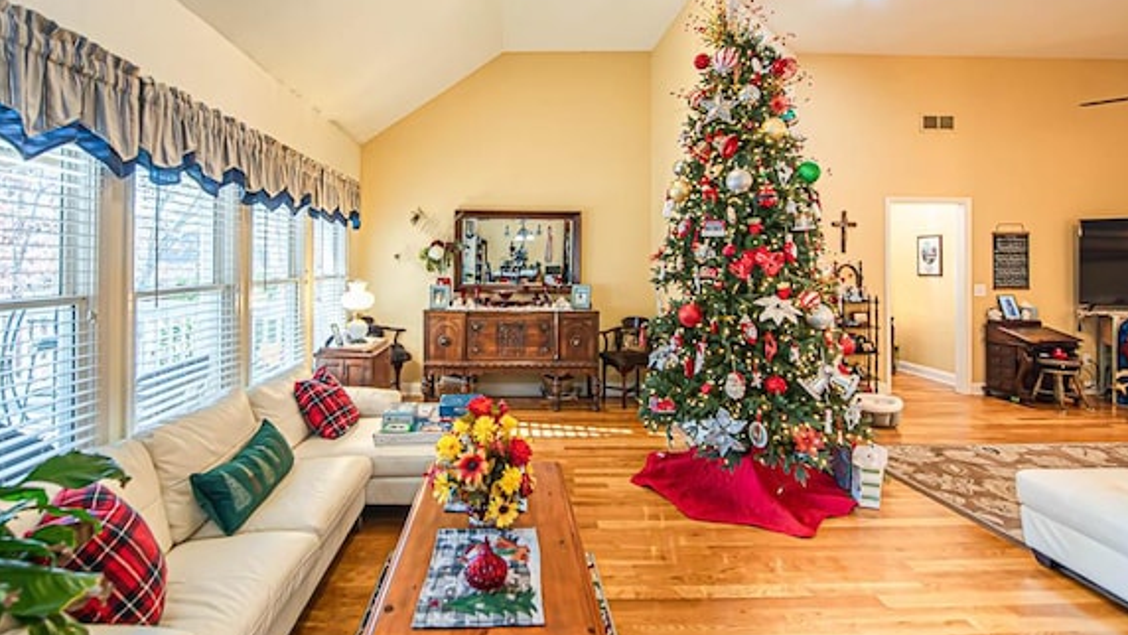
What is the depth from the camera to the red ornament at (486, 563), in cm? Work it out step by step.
Edges: (487, 541), (487, 592)
Actual size parallel to the image plane: about 15.4 cm
Size in pixels = 592 - 541 = 51 px
Focal length: about 550 px
Distance = focal length * actual size / size in pixels = 550 * 15.4 / 51 = 166.1 cm
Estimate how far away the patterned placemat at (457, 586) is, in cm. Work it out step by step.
Edges: (412, 619), (544, 619)
Actual size parallel to the image plane: about 40.1 cm
Size in pixels = 544 - 412 = 132 px
Distance = focal length * actual size / size in pixels = 550 * 40.1 / 132 = 167.1 cm
